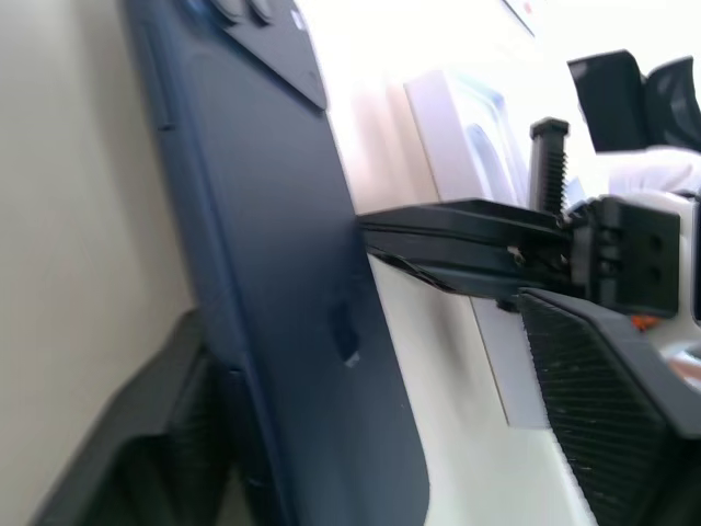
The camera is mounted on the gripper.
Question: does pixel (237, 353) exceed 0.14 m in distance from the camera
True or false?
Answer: False.

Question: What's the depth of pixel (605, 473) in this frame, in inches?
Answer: About 2.6 in.

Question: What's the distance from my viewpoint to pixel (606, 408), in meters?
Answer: About 0.066 m.

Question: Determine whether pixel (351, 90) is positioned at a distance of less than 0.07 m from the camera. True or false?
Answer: False.

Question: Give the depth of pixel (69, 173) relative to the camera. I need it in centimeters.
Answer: About 7.6 cm.

